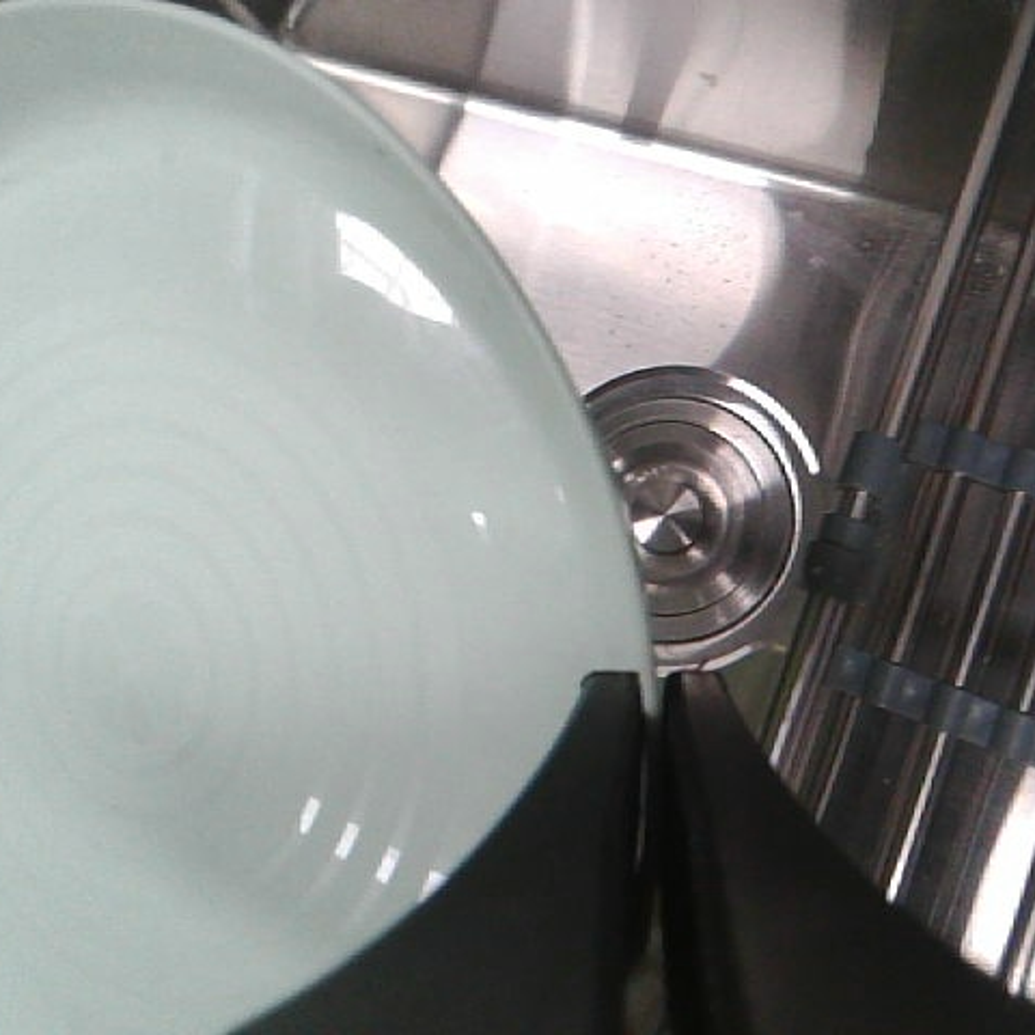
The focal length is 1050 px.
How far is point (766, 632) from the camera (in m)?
0.455
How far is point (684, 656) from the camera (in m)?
0.462
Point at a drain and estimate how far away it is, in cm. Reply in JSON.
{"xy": [699, 520], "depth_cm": 47.2}
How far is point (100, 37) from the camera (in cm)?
13.1
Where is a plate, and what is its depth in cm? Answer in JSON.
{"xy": [229, 542], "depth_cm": 14.6}
